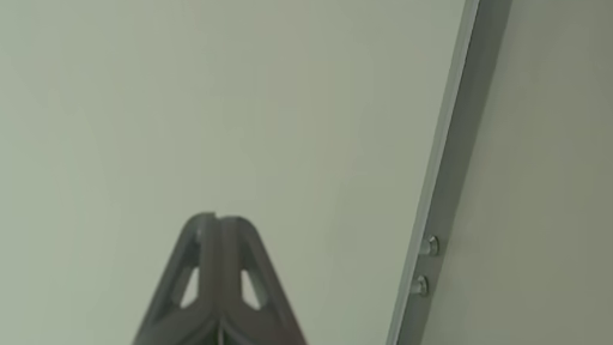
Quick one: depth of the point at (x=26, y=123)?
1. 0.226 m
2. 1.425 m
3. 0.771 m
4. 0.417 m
3

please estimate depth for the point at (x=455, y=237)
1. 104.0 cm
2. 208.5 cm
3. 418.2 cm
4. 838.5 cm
1

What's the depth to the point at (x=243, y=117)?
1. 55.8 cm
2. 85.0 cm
2

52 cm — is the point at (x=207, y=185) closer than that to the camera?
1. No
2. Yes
1

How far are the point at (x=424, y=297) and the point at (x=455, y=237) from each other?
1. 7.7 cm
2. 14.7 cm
2

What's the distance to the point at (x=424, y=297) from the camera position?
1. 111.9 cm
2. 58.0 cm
1

